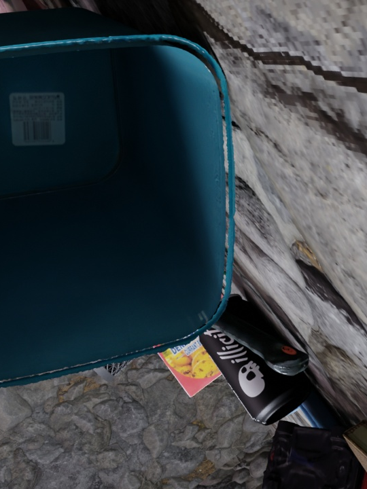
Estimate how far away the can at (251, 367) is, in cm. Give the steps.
Endpoints: (223, 312), (308, 396)
True span: about 14.3 cm
Span in the image = sqrt((308 - 223)^2 + (396 - 312)^2) = 120 px
Focal length: about 620 px
Distance = focal length * true span / span in the image = 620 * 14.3 / 120 = 73.9 cm
